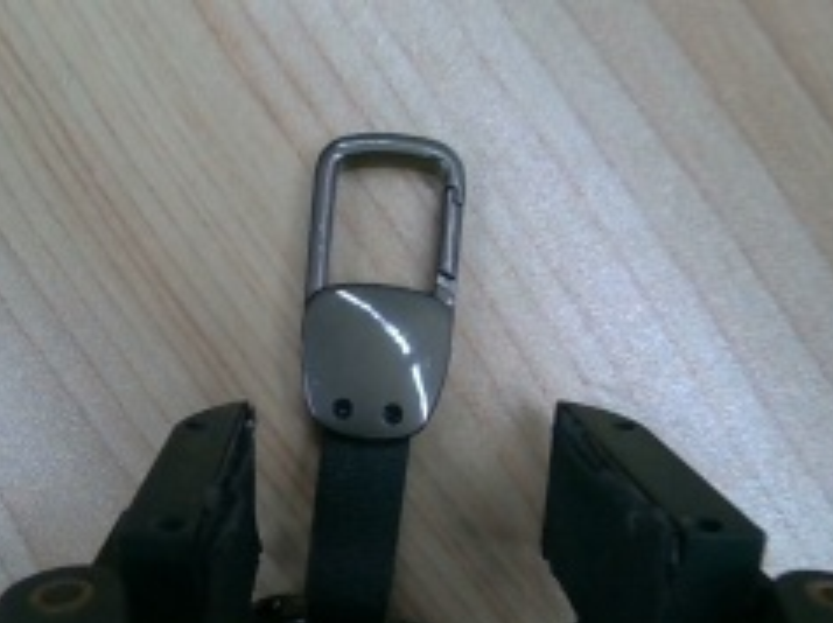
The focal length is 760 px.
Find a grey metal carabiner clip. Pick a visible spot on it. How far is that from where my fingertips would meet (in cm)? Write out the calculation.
Where the fingertips would meet: pixel (398, 463), depth ≈ 11.2 cm
Grey metal carabiner clip: pixel (379, 327), depth ≈ 10.3 cm
Forward = object depth - fingertip depth = 10.3 - 11.2 = -0.9 cm
Right of the fingertips ≈ -0.3 cm
Down from the fingertips ≈ -1.9 cm
Total distance = √(forward² + right² + down²) = √((-0.9)² + (-0.3)² + (-1.9)²) = 2.1 cm
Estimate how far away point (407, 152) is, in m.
0.106
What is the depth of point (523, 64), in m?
0.109
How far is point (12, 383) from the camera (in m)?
0.115
